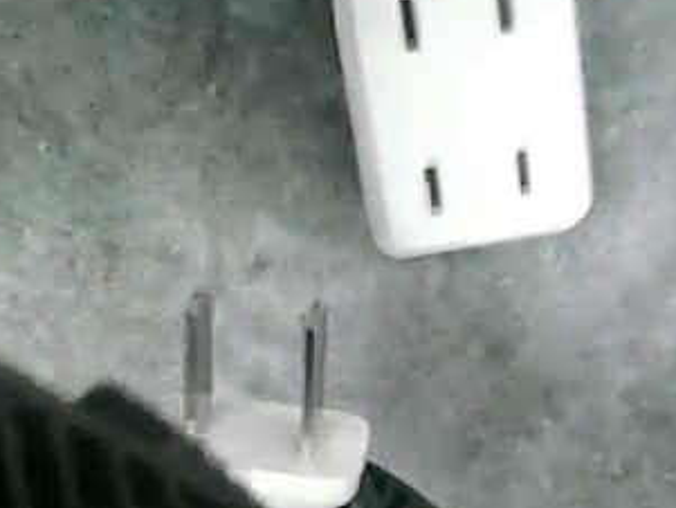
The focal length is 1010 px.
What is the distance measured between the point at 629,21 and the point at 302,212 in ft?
0.178

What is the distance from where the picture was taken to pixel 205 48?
14.7 cm

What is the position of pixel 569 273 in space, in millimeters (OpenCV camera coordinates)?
(37, 3, 161)

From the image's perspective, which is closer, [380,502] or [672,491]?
[380,502]

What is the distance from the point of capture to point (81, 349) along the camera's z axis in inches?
6.48

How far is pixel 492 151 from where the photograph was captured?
0.134m

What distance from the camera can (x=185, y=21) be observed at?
146 mm

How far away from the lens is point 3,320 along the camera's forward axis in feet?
0.533

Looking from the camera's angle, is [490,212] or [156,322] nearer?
[490,212]

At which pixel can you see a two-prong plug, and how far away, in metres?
(270,450), 0.108 metres

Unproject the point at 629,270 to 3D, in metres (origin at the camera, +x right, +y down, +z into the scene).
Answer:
(0.046, 0.003, 0.161)

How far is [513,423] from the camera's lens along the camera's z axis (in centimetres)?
17.1

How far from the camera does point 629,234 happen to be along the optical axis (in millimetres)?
159

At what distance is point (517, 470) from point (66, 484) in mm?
117

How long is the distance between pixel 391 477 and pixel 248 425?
0.058ft

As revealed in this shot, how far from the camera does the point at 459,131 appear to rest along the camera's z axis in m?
0.133

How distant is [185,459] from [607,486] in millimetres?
116

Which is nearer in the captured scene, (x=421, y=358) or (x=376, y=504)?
(x=376, y=504)
